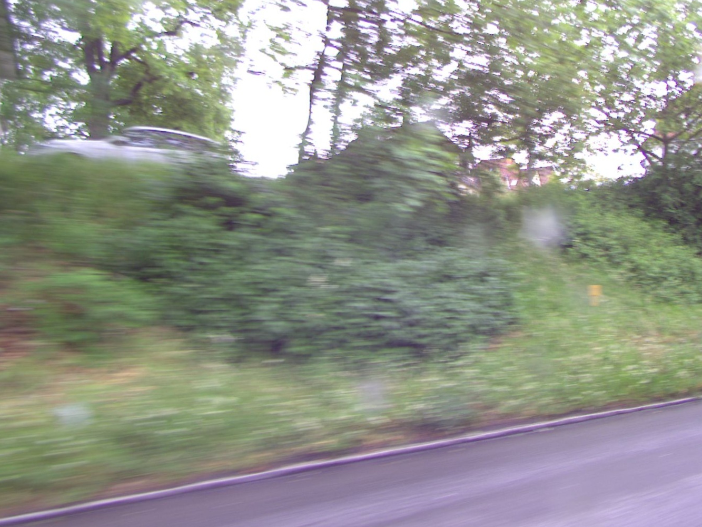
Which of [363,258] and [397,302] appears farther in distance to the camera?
[363,258]

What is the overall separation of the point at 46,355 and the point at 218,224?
116 inches

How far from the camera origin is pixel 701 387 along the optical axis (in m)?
7.84

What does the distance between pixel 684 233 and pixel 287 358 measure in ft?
46.9

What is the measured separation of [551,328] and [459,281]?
168 cm

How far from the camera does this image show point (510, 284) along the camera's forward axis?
1048 cm

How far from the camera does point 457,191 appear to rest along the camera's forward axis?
551 inches

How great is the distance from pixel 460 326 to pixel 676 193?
12.7m

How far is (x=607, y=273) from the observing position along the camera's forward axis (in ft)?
41.9

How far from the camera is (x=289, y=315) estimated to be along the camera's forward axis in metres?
6.66

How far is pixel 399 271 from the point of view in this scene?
24.3 feet

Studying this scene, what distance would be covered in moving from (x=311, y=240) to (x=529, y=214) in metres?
9.92

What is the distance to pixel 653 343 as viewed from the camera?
8.25m

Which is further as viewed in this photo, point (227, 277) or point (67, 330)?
point (227, 277)

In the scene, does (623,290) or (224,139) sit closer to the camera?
(224,139)

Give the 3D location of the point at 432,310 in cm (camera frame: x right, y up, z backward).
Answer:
(115, -64, -725)

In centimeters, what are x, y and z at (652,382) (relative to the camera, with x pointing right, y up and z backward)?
(454, -172, -751)

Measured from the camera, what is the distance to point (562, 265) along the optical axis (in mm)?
12228

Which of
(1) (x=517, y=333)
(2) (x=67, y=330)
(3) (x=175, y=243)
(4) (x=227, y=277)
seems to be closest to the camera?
(2) (x=67, y=330)

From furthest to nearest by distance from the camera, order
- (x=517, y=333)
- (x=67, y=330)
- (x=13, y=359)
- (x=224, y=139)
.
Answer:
(x=224, y=139)
(x=517, y=333)
(x=67, y=330)
(x=13, y=359)

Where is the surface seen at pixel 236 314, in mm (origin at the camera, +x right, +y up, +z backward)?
(-1463, -632, -6751)

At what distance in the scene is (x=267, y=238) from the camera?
7.87m

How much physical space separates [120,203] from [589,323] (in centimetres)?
856
